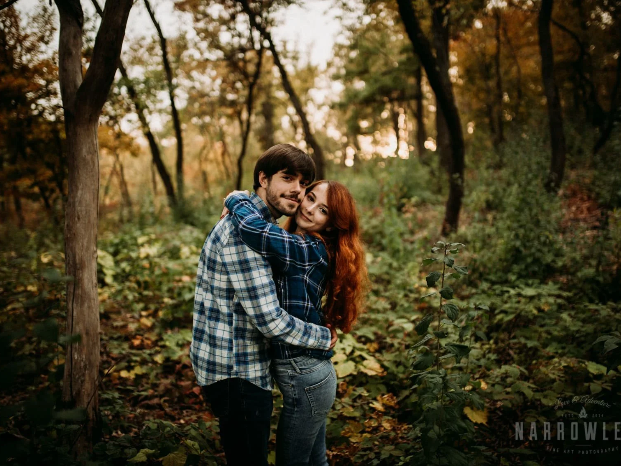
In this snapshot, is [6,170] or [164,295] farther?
[6,170]

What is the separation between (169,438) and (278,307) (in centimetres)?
154

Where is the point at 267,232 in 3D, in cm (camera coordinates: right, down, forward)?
(-21, 0, 182)

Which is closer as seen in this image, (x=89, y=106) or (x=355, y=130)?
(x=89, y=106)

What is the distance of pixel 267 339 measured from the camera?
6.56 ft

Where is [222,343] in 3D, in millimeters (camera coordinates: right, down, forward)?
(-458, 571, 1904)

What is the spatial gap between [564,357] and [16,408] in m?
4.18

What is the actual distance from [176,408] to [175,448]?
140 centimetres

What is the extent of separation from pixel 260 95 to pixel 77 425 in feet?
58.5

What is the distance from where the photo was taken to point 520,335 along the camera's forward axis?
4085 mm

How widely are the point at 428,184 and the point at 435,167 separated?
88 cm

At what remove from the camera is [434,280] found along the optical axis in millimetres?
2083

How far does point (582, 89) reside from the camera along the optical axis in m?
13.0

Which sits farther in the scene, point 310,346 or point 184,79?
point 184,79

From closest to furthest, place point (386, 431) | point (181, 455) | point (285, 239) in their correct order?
point (285, 239) < point (181, 455) < point (386, 431)

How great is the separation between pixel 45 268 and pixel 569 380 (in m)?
6.25

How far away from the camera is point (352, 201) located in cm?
232

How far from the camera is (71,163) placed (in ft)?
8.91

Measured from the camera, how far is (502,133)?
15836mm

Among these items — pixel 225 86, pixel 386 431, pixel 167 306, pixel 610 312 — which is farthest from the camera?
pixel 225 86

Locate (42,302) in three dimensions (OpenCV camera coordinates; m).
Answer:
(-1.47, 0.38, 2.03)

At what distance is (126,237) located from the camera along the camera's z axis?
23.2 ft

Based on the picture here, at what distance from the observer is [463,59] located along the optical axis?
693 inches
